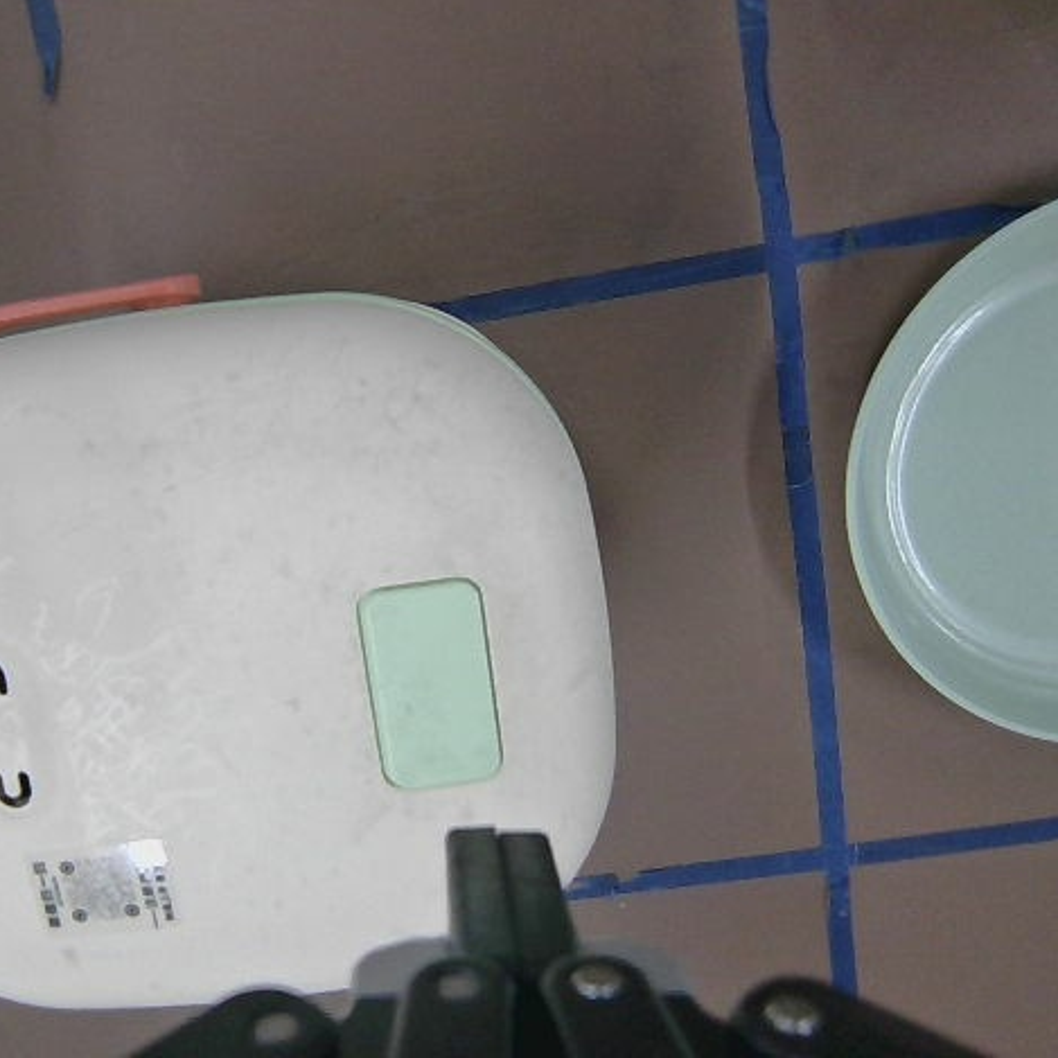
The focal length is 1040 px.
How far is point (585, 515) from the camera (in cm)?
22.7
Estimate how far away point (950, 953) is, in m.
0.429
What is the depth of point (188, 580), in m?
0.217
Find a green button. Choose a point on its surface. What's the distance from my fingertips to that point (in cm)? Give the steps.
Where the fingertips would meet: pixel (499, 901), depth ≈ 16.0 cm
Green button: pixel (422, 630), depth ≈ 21.7 cm
Ahead = object depth - fingertip depth = 21.7 - 16.0 = 5.7 cm
Right of the fingertips ≈ -1.2 cm
Down from the fingertips ≈ -3.5 cm
Distance = sqrt(ahead^2 + right^2 + down^2) = sqrt(5.7^2 + (-1.2)^2 + (-3.5)^2) = 6.8 cm
